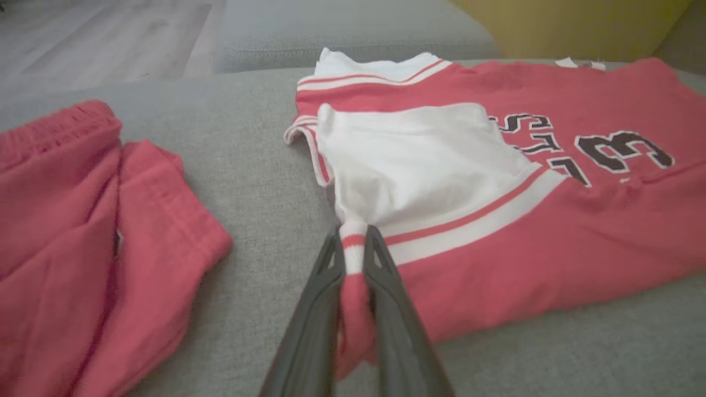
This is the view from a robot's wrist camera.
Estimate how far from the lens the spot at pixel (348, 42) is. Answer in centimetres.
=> 44.6
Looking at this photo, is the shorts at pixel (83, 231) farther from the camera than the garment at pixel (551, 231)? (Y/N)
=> N
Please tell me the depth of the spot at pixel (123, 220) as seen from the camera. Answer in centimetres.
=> 11.9
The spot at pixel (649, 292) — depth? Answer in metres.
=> 0.131
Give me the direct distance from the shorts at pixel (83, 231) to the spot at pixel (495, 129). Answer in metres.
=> 0.232
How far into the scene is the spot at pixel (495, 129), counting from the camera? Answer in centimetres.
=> 18.7
